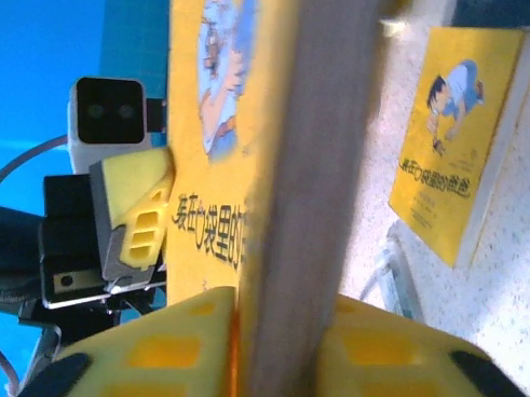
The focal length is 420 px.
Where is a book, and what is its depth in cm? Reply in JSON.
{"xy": [477, 70], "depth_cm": 37.2}
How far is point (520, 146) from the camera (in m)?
0.34
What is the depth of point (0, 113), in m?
0.69
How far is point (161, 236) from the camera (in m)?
0.20
